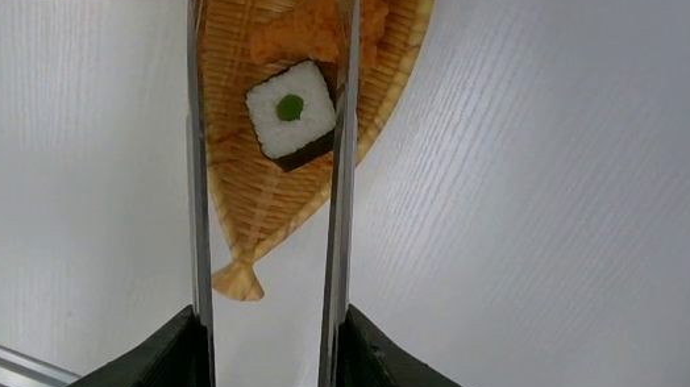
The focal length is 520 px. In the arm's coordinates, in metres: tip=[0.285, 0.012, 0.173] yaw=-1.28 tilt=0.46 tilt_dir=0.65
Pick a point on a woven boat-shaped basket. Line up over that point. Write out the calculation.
Woven boat-shaped basket: at (262, 202)
Spot straight below the gripper: (316, 173)
Offset right in the picture ≈ -0.029 m
Offset up in the picture ≈ -0.019 m
Picture right, in the arm's axes = (cos(yaw), sin(yaw)) = (cos(-1.28), sin(-1.28)) = (0.287, -0.958)
Picture up, in the arm's axes = (-sin(yaw), cos(yaw)) = (0.958, 0.287)
Move = offset right × picture right + offset up × picture up = -0.029 × (0.287, -0.958) + (-0.019) × (0.958, 0.287) = (-0.027, 0.022) m
Target = tip + move = (0.285, 0.012) + (-0.027, 0.022) = (0.258, 0.034) m
Length of the move = √((-0.027)² + 0.022²) = 0.035 m
Lined up to begin with (within 0.02 m)? 0.035 ≥ 0.02, so no
